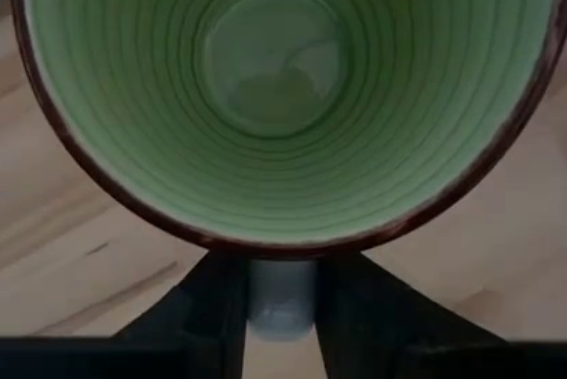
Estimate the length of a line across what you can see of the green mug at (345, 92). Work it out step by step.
True size ≈ 8.4 cm
Opposite edges: (35, 92), (544, 92)
Size in pixels = 544 − 35 = 509 px
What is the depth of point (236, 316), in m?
0.074
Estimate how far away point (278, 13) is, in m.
0.133
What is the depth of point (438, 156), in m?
0.080
